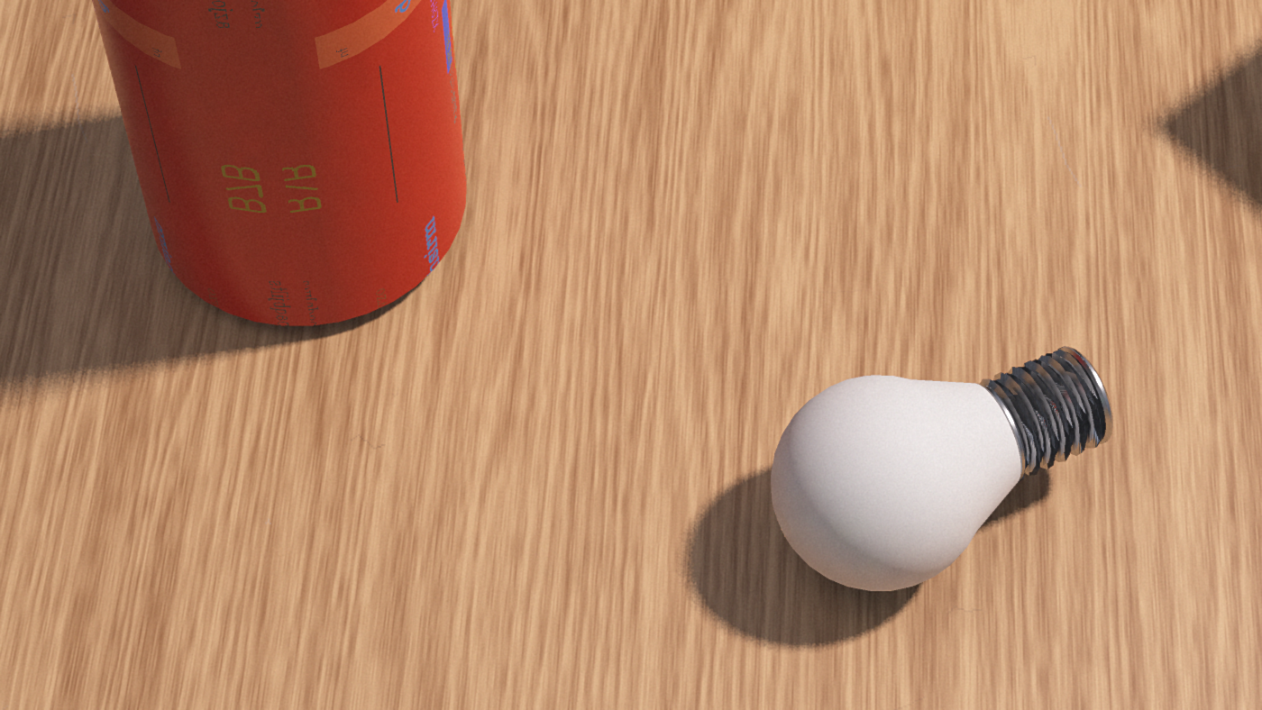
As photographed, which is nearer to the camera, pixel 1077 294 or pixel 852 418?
pixel 852 418

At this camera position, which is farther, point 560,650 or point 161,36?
point 560,650

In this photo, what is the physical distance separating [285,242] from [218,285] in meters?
0.03

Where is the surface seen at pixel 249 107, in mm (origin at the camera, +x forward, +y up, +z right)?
(602, 56, -86)

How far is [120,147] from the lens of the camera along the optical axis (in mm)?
714

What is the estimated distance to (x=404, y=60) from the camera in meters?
0.61

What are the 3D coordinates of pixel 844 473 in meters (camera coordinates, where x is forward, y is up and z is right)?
(0.604, -0.027, 0.048)

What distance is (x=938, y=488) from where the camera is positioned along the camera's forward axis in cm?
60.5

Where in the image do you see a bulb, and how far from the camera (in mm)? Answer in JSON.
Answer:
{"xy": [924, 463], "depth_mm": 604}

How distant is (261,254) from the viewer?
65.0 cm

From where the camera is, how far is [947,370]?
0.67 m

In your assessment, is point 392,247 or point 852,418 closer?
point 852,418

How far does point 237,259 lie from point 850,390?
0.508 ft

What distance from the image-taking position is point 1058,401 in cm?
62.8

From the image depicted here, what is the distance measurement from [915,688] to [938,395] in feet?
0.23

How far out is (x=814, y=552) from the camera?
2.018 ft

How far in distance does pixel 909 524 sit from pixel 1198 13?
0.21 metres

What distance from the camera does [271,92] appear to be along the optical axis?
59.7cm
